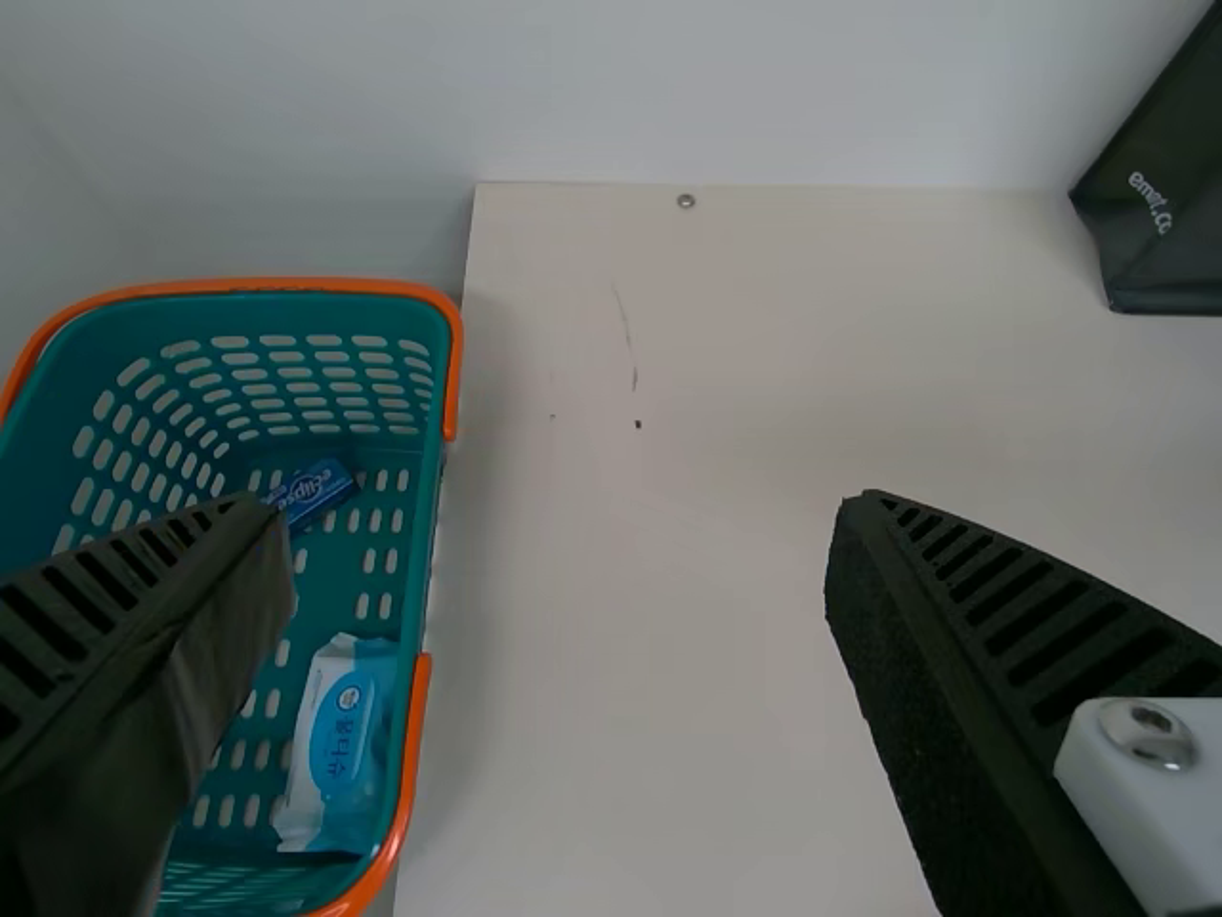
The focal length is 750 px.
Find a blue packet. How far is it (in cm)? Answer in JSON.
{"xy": [340, 736], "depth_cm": 49.0}
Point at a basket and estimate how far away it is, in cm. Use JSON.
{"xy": [176, 396], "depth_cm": 56.1}
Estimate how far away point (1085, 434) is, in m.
0.509
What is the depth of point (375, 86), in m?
0.528
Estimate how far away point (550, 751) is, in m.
0.411
